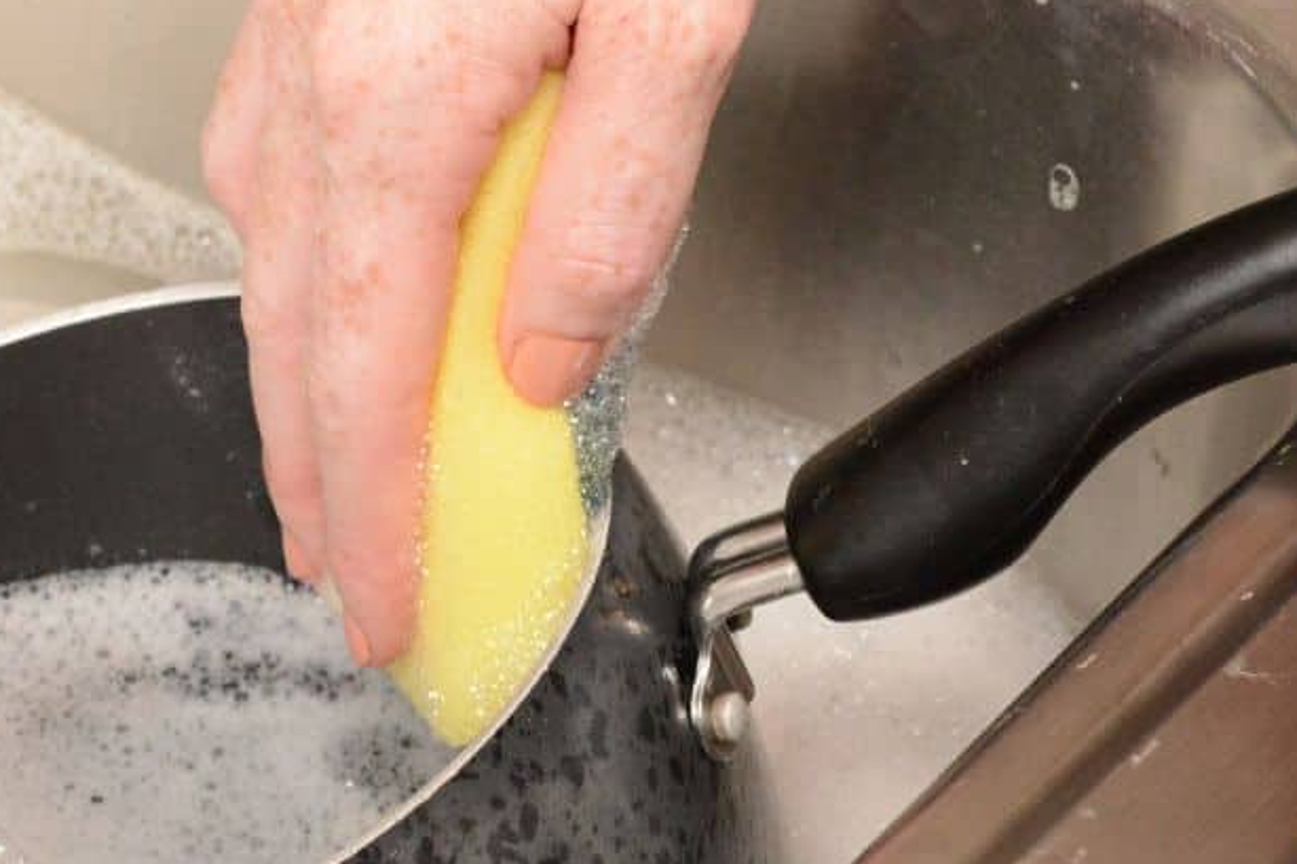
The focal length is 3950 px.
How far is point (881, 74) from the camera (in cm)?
75.2
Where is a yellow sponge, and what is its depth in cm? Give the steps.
Pixel: (493, 482)
Edges: (478, 736), (550, 74)
Apparent size = sqrt((550 - 478)**2 + (736 - 74)**2) = 666 px
Real size ~ 10.1 cm
Depth = focal length * real size / apparent size = 3950 * 10.1 / 666 = 59.9 cm
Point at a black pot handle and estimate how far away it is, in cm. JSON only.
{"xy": [1067, 400], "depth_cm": 56.1}
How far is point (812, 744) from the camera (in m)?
0.73
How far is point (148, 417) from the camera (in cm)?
67.7
